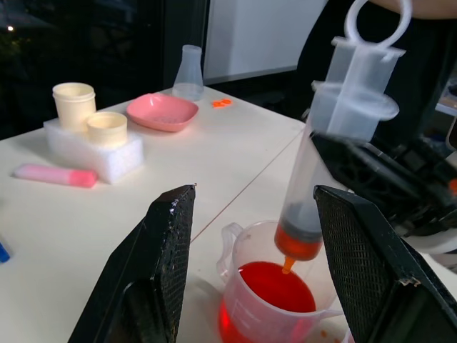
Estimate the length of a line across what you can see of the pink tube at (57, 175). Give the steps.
Actual span ≈ 12.4 cm
Edges: (13, 170), (97, 180)
Apparent span = sqrt((97 - 13)^2 + (180 - 170)^2) = 85 px
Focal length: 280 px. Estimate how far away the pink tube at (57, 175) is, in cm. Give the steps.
Depth = focal length * actual span / apparent span = 280 * 12.4 / 85 = 40.8 cm
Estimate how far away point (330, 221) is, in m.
0.090
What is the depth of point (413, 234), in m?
0.162
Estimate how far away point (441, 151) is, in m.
0.160
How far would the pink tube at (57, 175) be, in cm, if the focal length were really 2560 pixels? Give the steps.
Depth = focal length * actual span / apparent span = 2560 * 12.4 / 85 = 373.5 cm
